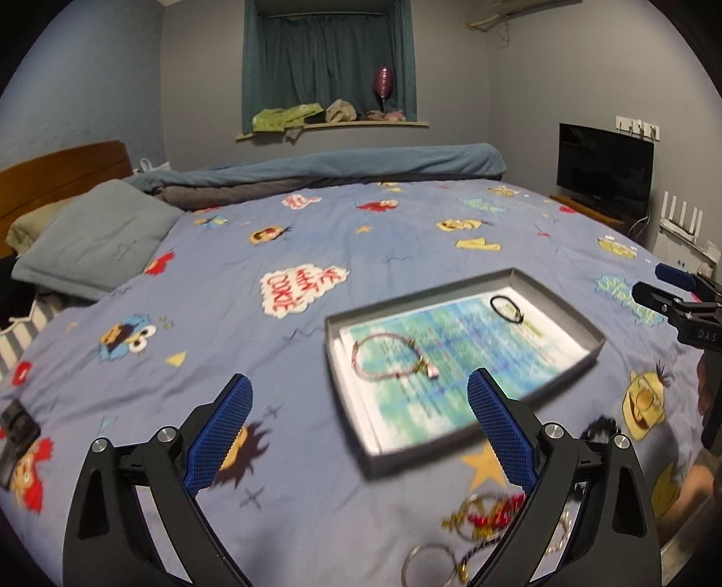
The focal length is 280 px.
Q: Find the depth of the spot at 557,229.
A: 60.9 cm
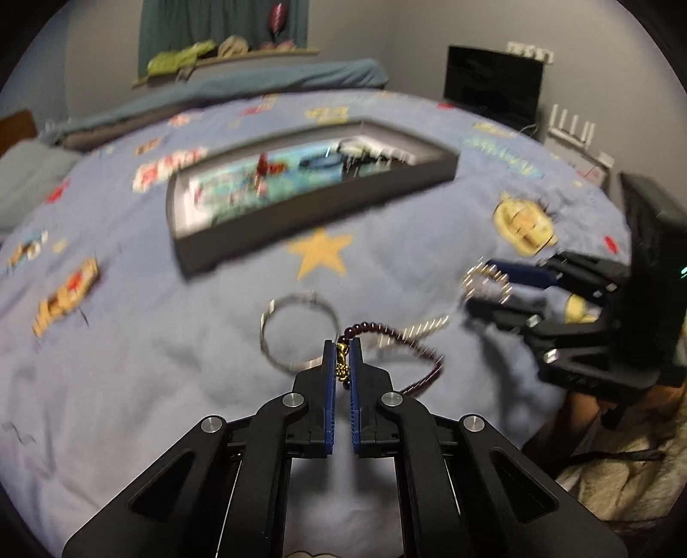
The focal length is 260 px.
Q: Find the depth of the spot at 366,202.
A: 22.4 cm
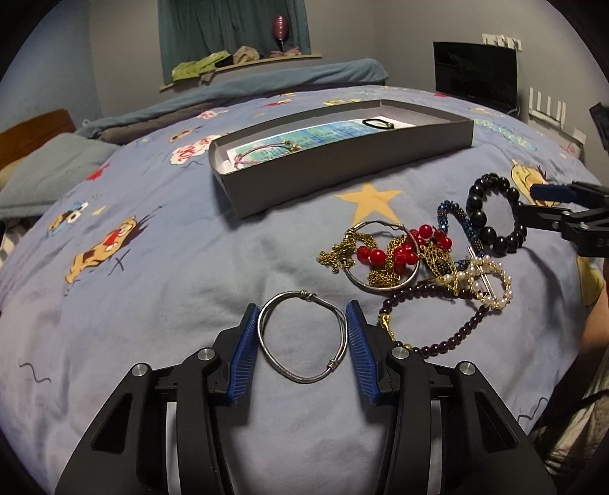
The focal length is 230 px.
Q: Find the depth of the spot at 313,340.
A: 10.8 cm
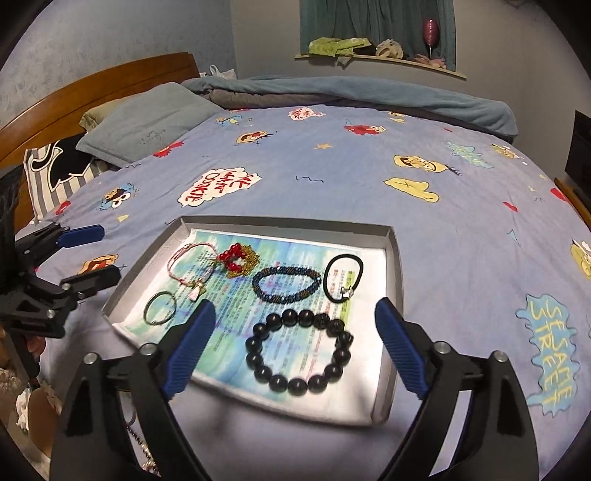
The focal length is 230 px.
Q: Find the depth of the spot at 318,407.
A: 13.5 cm
